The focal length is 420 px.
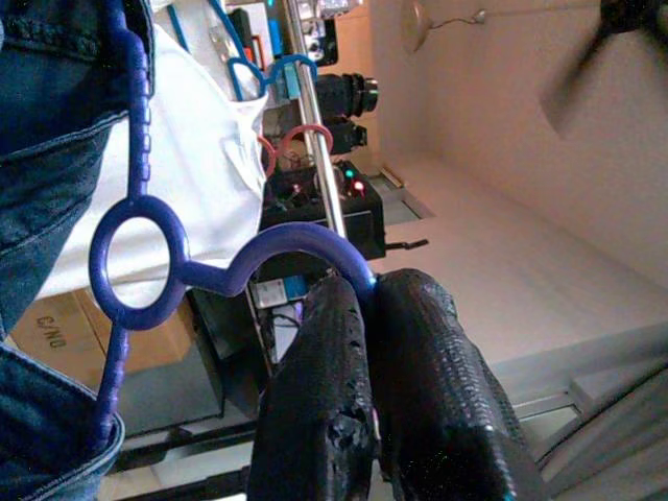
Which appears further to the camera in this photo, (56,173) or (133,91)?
(56,173)

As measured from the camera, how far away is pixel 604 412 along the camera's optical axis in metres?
1.256

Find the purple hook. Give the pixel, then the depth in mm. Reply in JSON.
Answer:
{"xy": [302, 242], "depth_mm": 93}

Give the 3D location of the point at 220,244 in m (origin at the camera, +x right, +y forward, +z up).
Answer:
(-0.159, 0.588, 0.002)

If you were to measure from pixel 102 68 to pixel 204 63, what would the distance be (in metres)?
0.358

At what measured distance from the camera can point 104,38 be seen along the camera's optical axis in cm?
17.6

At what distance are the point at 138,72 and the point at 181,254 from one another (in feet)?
0.301

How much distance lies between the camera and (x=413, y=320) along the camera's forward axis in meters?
0.073

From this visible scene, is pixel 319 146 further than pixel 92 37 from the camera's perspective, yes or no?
Yes

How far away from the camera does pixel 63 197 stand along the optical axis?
0.215 meters

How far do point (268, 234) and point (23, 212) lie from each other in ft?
0.573

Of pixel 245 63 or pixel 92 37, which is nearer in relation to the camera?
pixel 92 37

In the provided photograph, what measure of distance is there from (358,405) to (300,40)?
0.564 m

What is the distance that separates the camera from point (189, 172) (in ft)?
1.677

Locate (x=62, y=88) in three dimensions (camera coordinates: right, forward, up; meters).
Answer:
(-0.120, 0.183, 0.070)

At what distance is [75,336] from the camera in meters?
1.071

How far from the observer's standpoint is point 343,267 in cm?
9.0

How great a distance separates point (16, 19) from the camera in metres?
0.164
